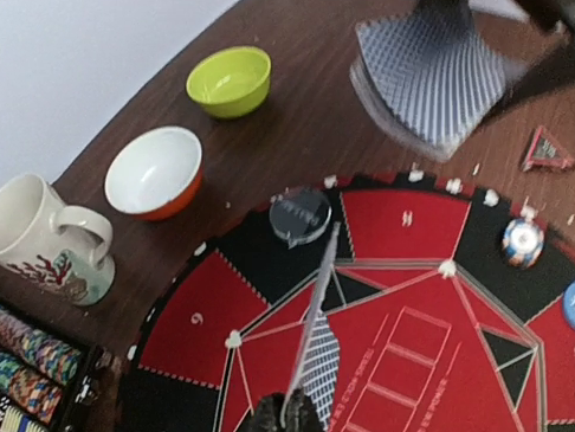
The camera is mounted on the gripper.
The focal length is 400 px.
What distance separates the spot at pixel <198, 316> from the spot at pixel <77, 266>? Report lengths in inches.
Roughly 5.0 inches in a straight line.
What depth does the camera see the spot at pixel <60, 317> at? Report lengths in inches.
Roughly 15.4 inches.
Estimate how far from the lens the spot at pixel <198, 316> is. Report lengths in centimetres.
Somewhere near 36.6 centimetres.
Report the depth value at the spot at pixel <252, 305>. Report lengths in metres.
Estimated at 0.364 metres.
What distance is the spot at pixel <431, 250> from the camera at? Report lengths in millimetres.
That's 363 millimetres.
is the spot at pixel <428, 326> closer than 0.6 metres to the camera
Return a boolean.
true
